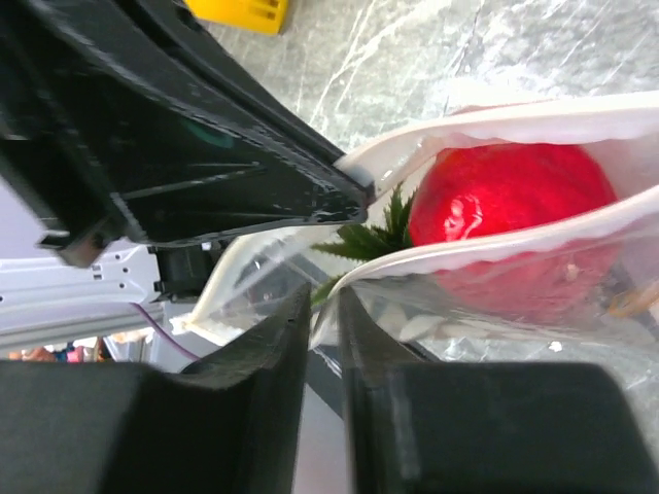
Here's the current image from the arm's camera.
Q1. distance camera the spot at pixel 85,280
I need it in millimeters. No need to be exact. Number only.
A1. 443

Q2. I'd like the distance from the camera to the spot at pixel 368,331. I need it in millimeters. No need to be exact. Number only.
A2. 98

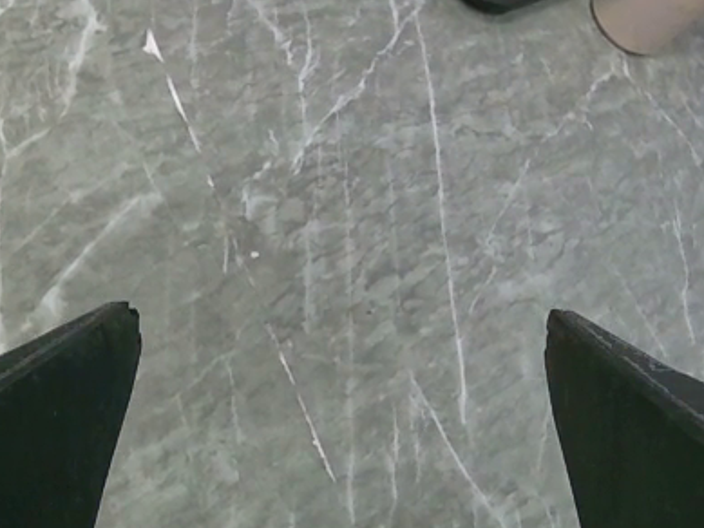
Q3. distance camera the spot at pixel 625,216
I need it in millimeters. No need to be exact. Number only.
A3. 582

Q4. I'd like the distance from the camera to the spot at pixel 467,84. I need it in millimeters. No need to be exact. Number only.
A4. 569

